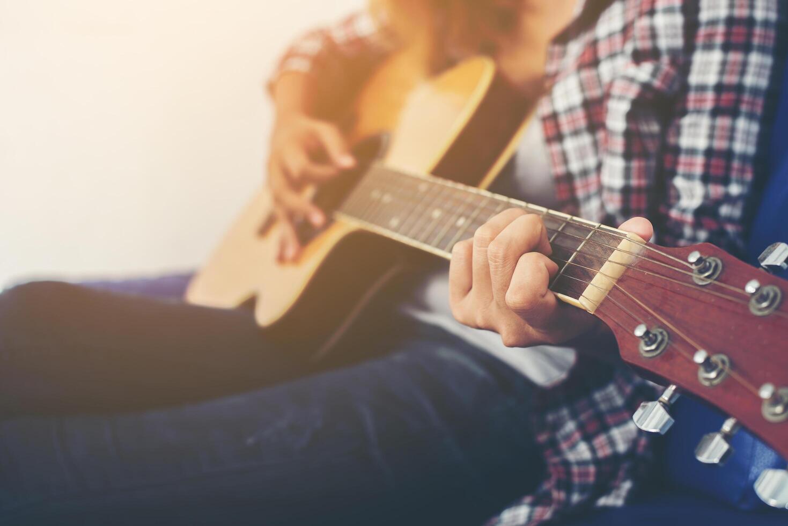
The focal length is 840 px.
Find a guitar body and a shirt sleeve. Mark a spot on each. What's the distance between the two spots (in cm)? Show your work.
Guitar body: at (342, 250), depth ≈ 89.9 cm
Shirt sleeve: at (337, 57), depth ≈ 119.1 cm
Difference across the image ≈ 27.9 cm
Depth difference = 119.1 − 89.9 = 29.2 cm
Total distance = √(difference across the image² + depth difference²) = √(27.9² + 29.2²) = 40.4 cm
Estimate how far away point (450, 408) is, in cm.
80.4
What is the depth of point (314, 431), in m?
0.76
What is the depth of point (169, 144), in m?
1.62
